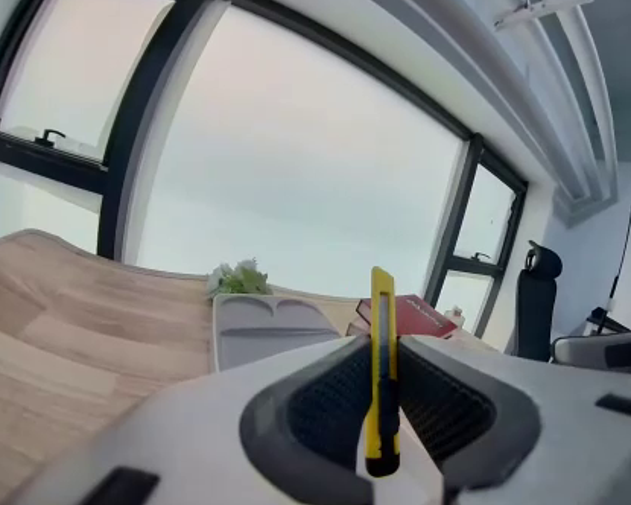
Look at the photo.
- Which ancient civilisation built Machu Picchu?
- The Inca
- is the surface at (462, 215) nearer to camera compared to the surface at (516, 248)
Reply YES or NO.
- YES
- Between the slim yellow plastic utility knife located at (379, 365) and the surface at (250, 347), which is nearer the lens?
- the slim yellow plastic utility knife located at (379, 365)
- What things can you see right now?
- Utility knife, grey tray, plant, red books, table, windows, black chair
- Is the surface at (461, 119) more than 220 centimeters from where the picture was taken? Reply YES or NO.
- NO
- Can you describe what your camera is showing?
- Gripper jaws are in front of a wooden table with a grey tray, a leafy plant and red books, beside large windows with a black chair off to the right.
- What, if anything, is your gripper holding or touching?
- It is holding a yellow and black utility knife between its jaws.
